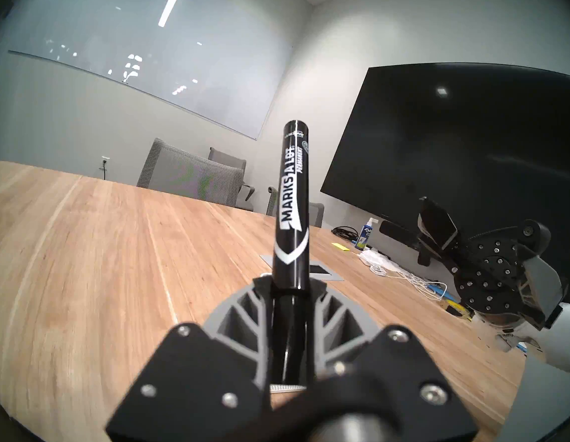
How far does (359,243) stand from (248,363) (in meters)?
1.319

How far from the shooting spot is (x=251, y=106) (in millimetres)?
2674

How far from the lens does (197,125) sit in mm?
2443

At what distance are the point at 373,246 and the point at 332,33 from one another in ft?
7.013

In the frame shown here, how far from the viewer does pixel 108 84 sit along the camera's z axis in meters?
1.883

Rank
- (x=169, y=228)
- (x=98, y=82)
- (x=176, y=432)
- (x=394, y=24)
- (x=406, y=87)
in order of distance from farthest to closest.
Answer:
(x=98, y=82)
(x=394, y=24)
(x=406, y=87)
(x=169, y=228)
(x=176, y=432)

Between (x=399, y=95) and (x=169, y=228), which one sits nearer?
(x=169, y=228)

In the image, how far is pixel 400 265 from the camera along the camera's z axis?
1332 millimetres

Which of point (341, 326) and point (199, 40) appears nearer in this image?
point (341, 326)

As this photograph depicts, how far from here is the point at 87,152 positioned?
1.988 metres

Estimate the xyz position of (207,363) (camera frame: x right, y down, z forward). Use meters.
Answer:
(-0.022, 0.040, 0.065)

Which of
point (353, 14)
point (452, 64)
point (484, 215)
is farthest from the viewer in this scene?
point (353, 14)

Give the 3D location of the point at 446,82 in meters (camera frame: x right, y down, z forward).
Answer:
(0.870, -0.747, 1.143)

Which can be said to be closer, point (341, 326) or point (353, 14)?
point (341, 326)

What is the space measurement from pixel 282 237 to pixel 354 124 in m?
1.680

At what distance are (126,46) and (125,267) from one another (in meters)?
2.485

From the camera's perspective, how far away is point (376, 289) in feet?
2.473

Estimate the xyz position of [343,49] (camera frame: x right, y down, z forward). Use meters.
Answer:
(0.525, -1.546, 2.003)

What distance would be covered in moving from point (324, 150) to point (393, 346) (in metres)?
2.021

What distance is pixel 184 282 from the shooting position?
409 mm

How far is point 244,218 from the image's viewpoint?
1.015 m

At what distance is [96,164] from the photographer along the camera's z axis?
207.0cm

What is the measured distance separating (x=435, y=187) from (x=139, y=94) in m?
2.506
